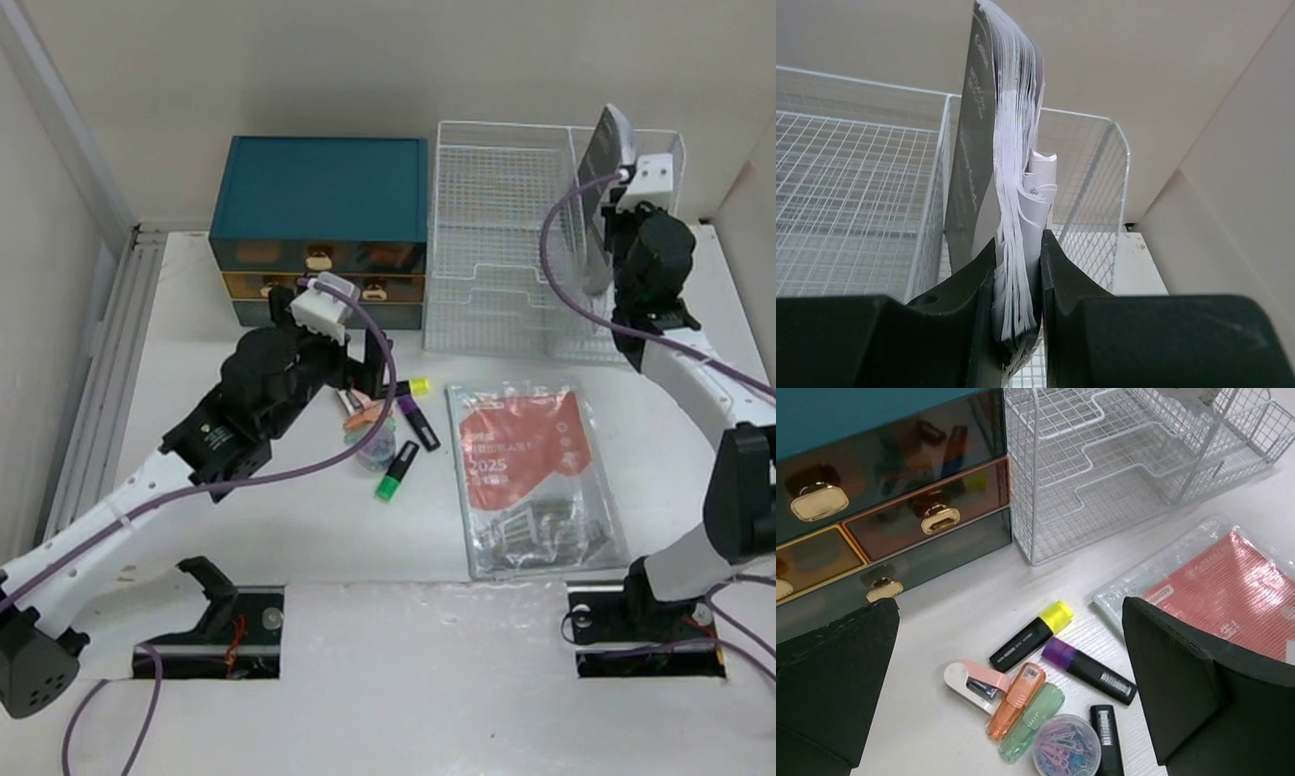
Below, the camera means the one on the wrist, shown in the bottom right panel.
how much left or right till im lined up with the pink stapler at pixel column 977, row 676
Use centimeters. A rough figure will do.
4 cm left

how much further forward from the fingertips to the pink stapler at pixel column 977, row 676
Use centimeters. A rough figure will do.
approx. 7 cm

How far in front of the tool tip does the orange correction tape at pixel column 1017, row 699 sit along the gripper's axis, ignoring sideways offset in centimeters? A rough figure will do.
approx. 5 cm

